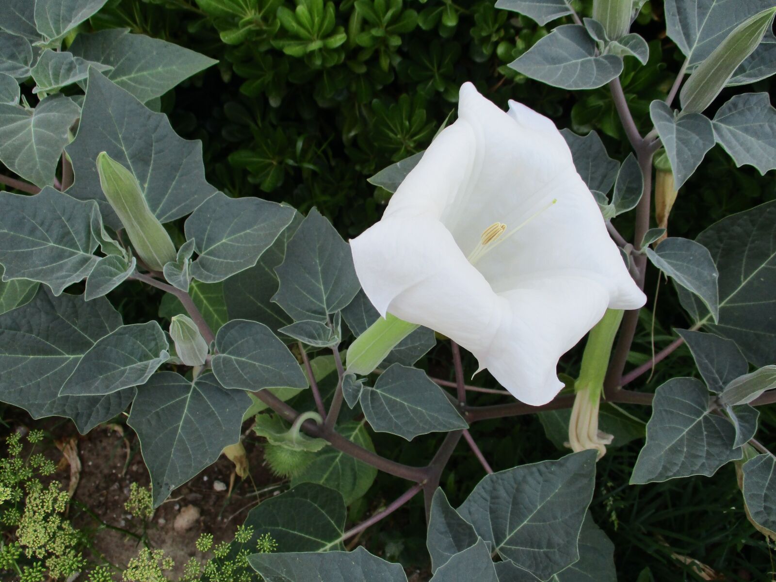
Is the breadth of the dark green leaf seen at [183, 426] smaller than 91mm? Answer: yes
